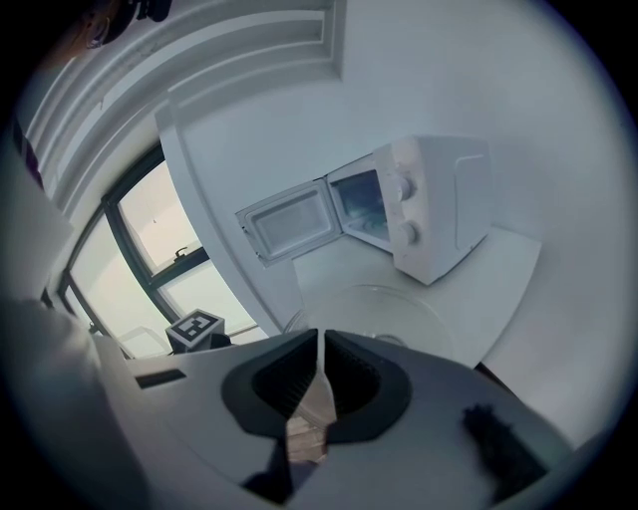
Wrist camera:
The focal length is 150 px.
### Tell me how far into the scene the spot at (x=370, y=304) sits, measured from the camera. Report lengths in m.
0.273

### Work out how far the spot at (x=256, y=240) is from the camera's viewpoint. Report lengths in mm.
516

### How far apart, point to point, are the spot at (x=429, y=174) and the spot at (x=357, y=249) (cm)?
33.6

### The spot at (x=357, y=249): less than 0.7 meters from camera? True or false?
True.

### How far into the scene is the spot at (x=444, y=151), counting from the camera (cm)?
14.7

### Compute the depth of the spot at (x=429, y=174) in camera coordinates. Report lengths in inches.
6.0

